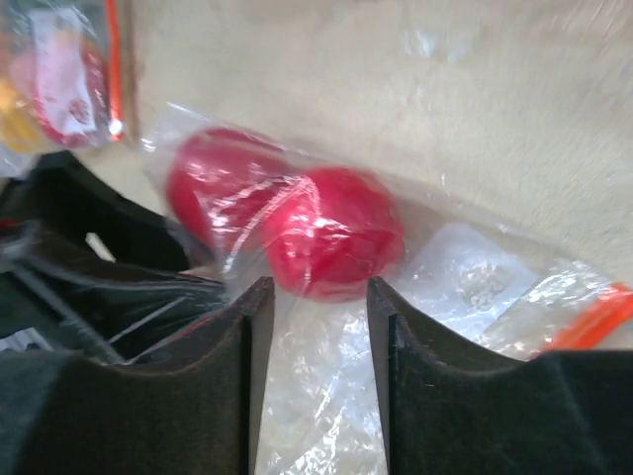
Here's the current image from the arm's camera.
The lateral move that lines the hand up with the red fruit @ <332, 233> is 0.006 m to the right.
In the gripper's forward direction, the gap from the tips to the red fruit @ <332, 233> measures 0.032 m.
